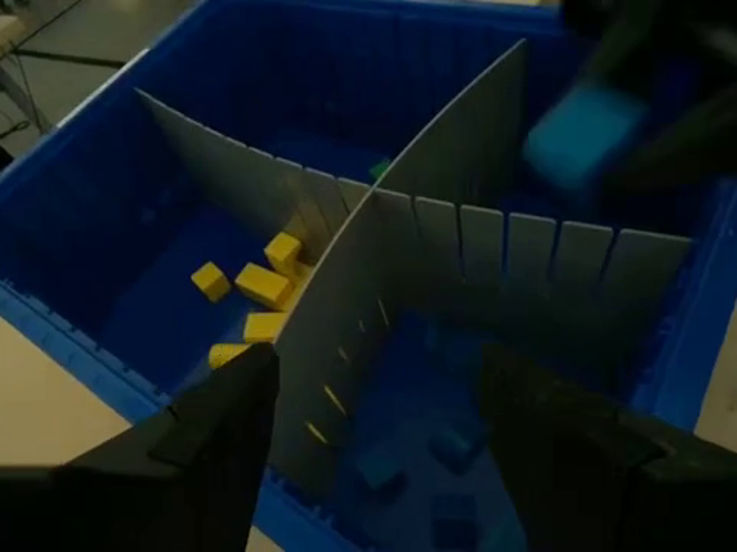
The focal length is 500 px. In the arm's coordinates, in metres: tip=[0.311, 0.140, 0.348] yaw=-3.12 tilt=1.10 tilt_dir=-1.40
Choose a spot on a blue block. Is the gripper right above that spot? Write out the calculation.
Blue block: at (452, 506)
Spot straight below the gripper: below the picture
Gap right in the picture: about -0.009 m
Gap up in the picture: about 0.068 m
Picture right, in the arm's axes = (cos(yaw), sin(yaw)) = (cos(-3.12), sin(-3.12)) = (-1.000, -0.022)
Picture up, in the arm's axes = (-sin(yaw), cos(yaw)) = (0.022, -1.000)
Move = gap right * picture right + gap up * picture up = -0.009 * (-1.000, -0.022) + 0.068 * (0.022, -1.000) = (0.010, -0.068) m
Target = tip + move = (0.311, 0.140) + (0.010, -0.068) = (0.321, 0.072) m
Distance to move = sqrt(0.010^2 + (-0.068)^2) = 0.069 m
Lined up (within 0.02 m)? 0.069 >= 0.02, so no
